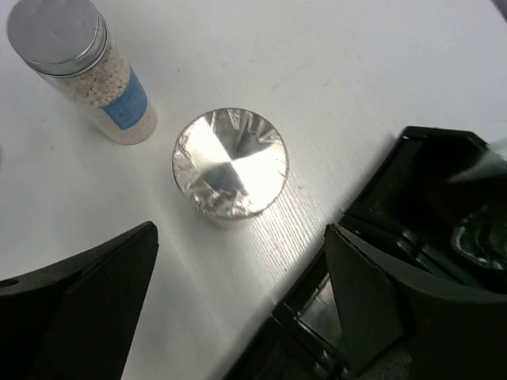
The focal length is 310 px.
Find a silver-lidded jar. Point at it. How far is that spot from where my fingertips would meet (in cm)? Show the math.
Where the fingertips would meet: pixel (240, 229), depth ≈ 14.9 cm
Silver-lidded jar: pixel (60, 37), depth ≈ 19.3 cm
Forward = object depth − fingertip depth = 19.3 − 14.9 = 4.4 cm
Right of the fingertips ≈ -11.5 cm
Down from the fingertips ≈ -11.5 cm
Total distance = √(forward² + right² + down²) = √(4.4² + (-11.5)² + (-11.5)²) = 16.8 cm
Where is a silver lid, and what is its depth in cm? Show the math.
Pixel: (230, 156)
Opposite edges: (191, 123), (271, 203)
Size in pixels = √((271 − 191)² + (203 − 123)²) = 113 px
True size ≈ 6.7 cm
Depth = focal length × true size / size in pixels = 310 × 6.7 / 113 = 18.4 cm
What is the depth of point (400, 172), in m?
0.305
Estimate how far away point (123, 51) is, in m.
0.353
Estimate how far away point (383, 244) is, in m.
0.269
